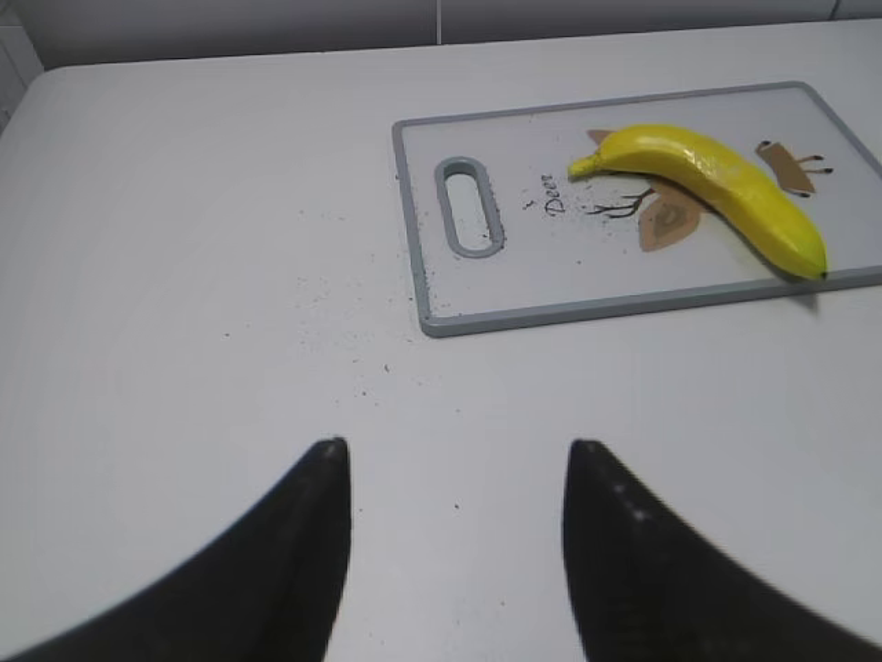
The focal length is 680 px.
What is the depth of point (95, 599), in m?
0.07
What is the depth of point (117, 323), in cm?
43.8
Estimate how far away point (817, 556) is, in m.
0.34
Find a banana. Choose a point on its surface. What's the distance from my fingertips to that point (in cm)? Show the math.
Where the fingertips would meet: pixel (456, 508), depth ≈ 12.0 cm
Banana: pixel (678, 155), depth ≈ 48.3 cm
Forward = object depth − fingertip depth = 48.3 − 12.0 = 36.3 cm
Right of the fingertips ≈ 16.5 cm
Down from the fingertips ≈ -14.4 cm
Straight-line distance = √(forward² + right² + down²) = √(36.3² + 16.5² + (-14.4)²) = 42.4 cm
